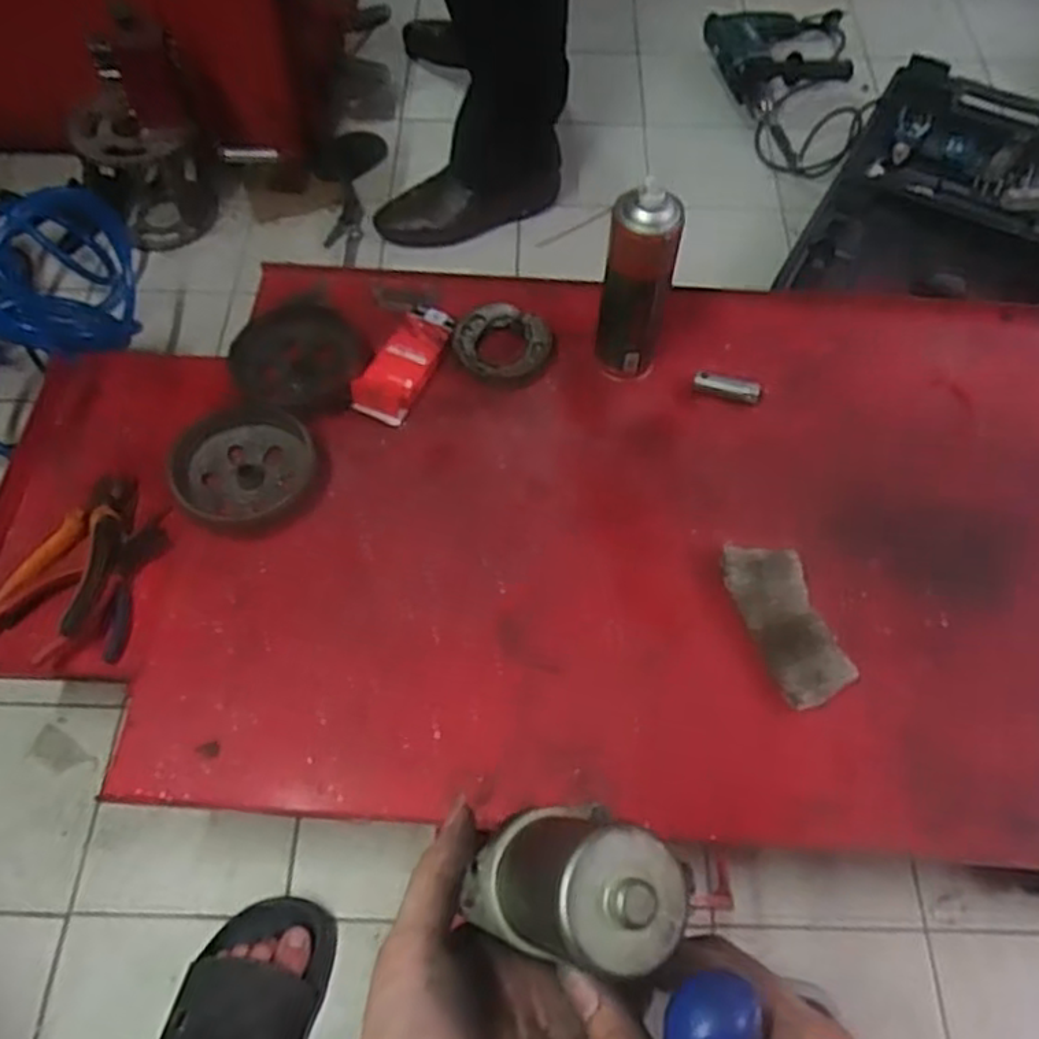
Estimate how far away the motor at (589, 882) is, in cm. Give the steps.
Endpoints: (459, 894), (690, 894)
True span ≈ 8.4 cm
Apparent span = 690 - 459 = 231 px
Focal length ≈ 880 px
Distance = focal length * true span / apparent span = 880 * 8.4 / 231 = 32.0 cm
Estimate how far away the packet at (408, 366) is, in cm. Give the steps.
Endpoints: (434, 308), (368, 416)
True span ≈ 13.2 cm
Apparent span = sqrt((434 - 368)^2 + (416 - 308)^2) = 127 px
Distance = focal length * true span / apparent span = 880 * 13.2 / 127 = 91.5 cm
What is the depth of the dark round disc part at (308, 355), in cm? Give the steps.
Endpoints: (227, 355), (371, 355)
True span ≈ 14.9 cm
Apparent span = 371 - 227 = 144 px
Distance = focal length * true span / apparent span = 880 * 14.9 / 144 = 91.1 cm
